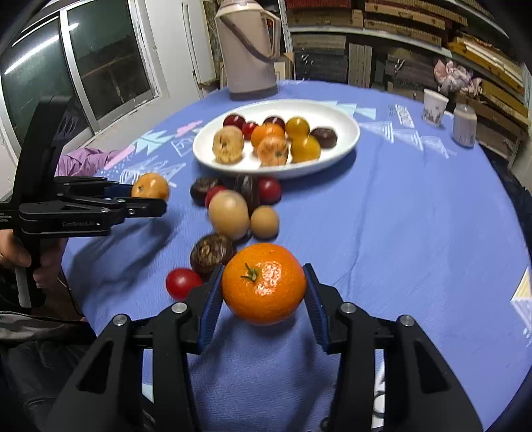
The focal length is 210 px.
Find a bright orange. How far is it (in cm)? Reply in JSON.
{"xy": [263, 281], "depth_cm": 9.8}
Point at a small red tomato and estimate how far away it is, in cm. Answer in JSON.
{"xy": [182, 281], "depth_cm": 14.2}
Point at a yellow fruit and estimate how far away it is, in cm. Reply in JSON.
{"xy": [305, 149], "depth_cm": 22.4}
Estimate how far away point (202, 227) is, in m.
0.213
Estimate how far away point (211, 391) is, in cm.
10.2
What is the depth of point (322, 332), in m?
0.068
